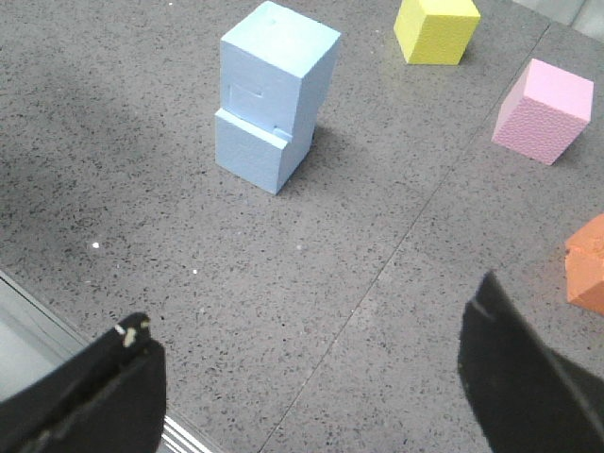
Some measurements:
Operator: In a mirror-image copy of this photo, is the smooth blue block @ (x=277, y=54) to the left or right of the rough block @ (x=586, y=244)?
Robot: right
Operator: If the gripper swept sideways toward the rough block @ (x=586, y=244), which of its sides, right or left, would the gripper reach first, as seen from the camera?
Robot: left
